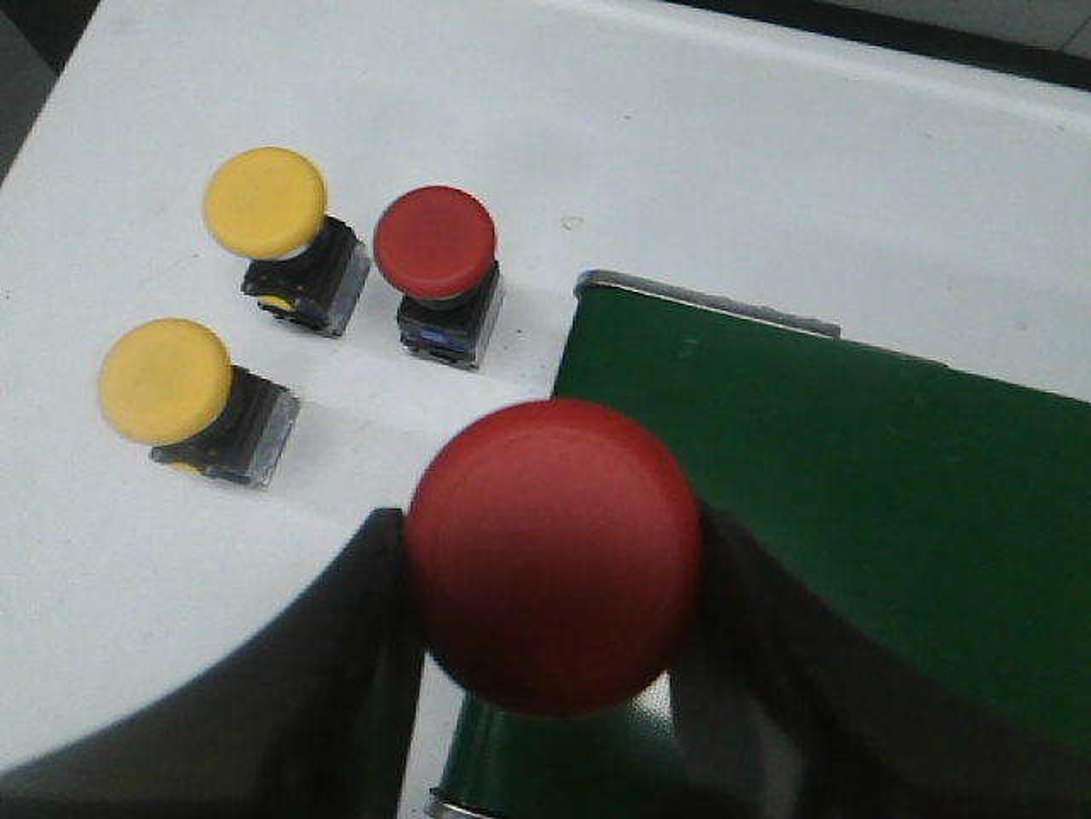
Left/right direction to push the red button at [554, 529] to the yellow button at [266, 195]: left.
Pushing the red button at [554, 529] to the yellow button at [266, 195] moves it, in depth from the camera, farther
Vertical direction of the yellow button at [266, 195] from the red button at [554, 529] in the frame: up
